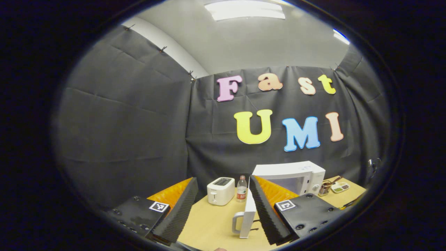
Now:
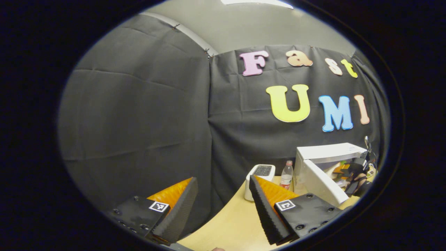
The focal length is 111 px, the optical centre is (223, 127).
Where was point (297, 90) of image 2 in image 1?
[261, 115]
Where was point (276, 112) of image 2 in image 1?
[240, 136]
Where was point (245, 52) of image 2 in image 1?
[222, 76]
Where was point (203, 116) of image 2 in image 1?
[182, 136]
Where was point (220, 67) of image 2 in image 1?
[199, 91]
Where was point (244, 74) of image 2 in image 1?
[218, 99]
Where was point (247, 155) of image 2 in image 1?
[216, 169]
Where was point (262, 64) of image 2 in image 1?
[235, 90]
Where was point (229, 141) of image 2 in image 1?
[201, 157]
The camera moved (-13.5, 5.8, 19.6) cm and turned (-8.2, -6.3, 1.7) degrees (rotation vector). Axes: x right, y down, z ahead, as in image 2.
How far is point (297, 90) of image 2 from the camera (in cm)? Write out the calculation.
Same point in image 1: (261, 115)
Lens distortion: too large to triangulate
Estimated depth ~ 69.0 cm
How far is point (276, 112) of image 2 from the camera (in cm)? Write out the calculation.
Same point in image 1: (240, 136)
Lens distortion: too large to triangulate
Estimated depth ~ 75.6 cm
